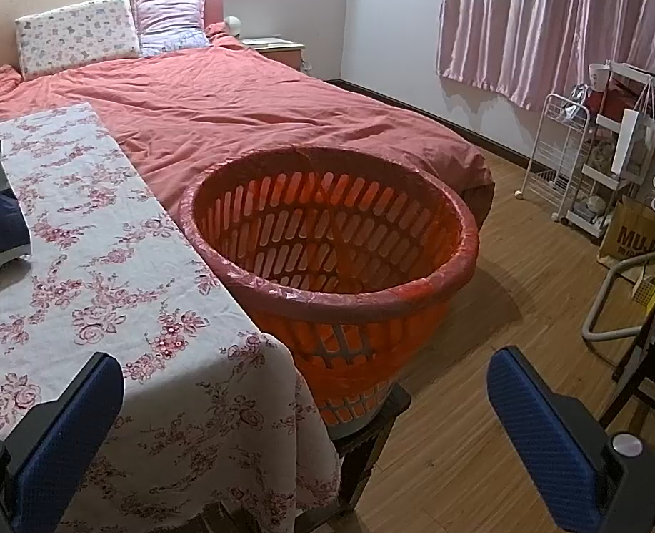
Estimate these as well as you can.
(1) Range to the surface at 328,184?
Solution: 500 millimeters from the camera.
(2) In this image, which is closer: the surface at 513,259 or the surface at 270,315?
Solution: The surface at 270,315 is closer to the camera.
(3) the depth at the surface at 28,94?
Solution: 1448 millimeters or so.
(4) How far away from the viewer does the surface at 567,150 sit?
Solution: That's 1985 millimeters.
